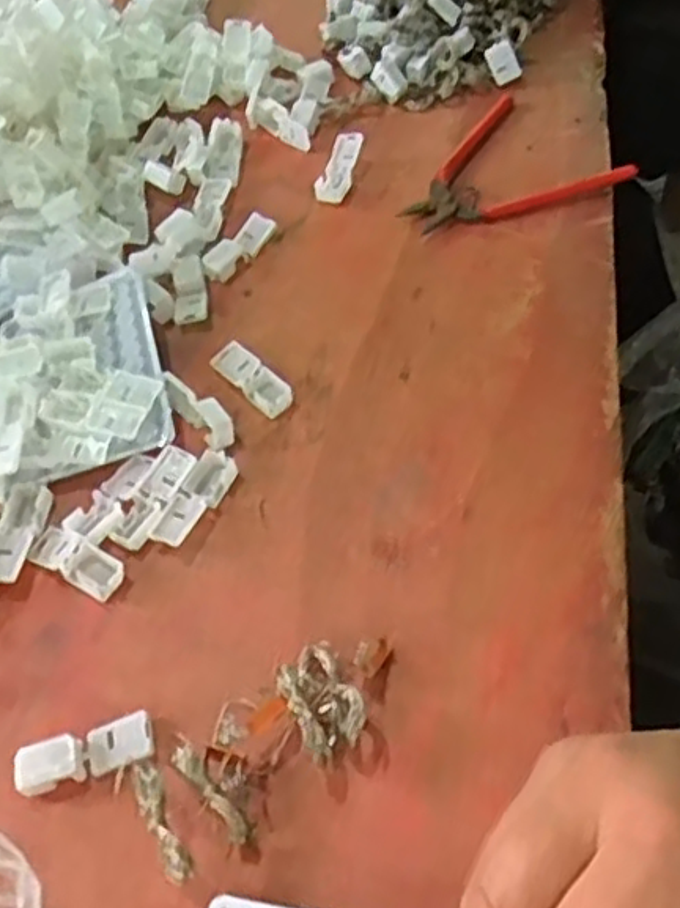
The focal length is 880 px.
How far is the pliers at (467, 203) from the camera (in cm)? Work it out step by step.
Opposite edges: (510, 95), (410, 218)
True size across the line of sight: about 10.6 cm
Size in the image = sqrt((510 - 410)^2 + (218 - 95)^2) = 159 px
Distance from the camera = focal length * true size / size in the image = 880 * 10.6 / 159 = 58.7 cm
